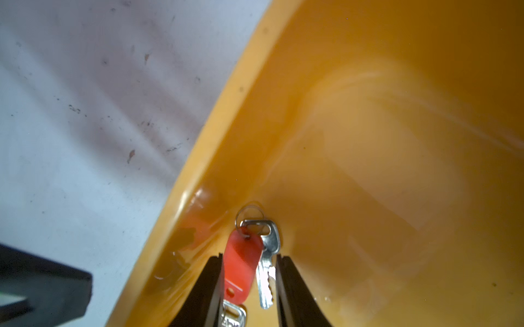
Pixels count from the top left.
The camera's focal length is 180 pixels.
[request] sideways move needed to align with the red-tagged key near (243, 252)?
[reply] Maybe 7 millimetres left.
